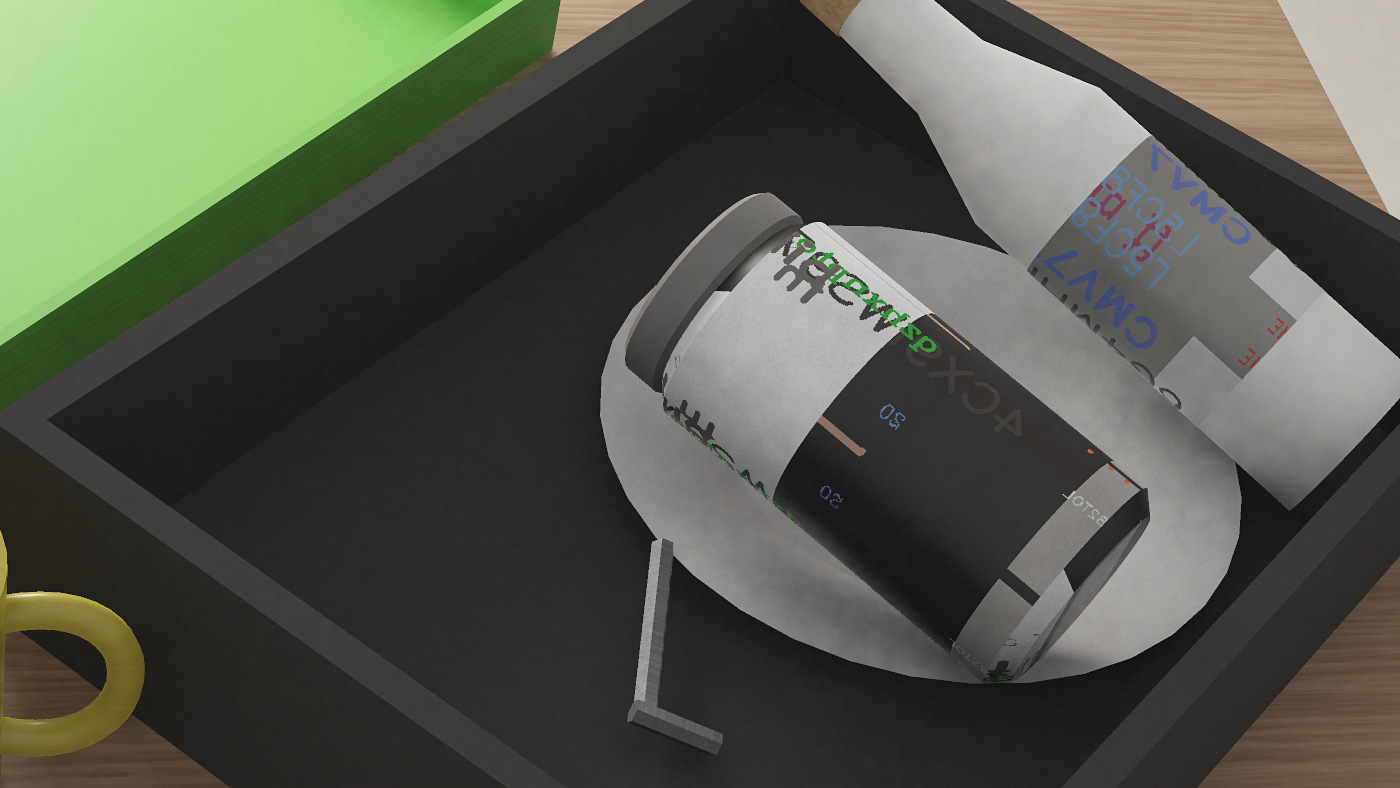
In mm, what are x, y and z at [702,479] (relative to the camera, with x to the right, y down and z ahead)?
(1, 27, 971)

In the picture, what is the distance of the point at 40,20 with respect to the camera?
3.609 feet

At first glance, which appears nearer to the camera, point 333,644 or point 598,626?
point 333,644

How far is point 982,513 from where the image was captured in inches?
34.50

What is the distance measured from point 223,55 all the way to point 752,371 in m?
0.30

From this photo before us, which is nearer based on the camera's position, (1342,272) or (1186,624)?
(1186,624)

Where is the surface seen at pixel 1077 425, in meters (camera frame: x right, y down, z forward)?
(0.125, 0.010, 1.029)

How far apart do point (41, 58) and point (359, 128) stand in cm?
12.3

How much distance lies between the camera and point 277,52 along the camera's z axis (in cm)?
111.0

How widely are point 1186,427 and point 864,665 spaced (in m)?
0.16

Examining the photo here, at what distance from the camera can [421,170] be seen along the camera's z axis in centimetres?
96.1

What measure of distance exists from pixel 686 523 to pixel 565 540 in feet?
0.12

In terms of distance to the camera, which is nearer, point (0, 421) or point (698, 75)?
point (0, 421)

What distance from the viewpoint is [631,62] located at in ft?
3.41

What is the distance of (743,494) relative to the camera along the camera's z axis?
0.98m

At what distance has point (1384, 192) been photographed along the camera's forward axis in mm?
2364

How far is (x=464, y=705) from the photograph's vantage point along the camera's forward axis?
900mm
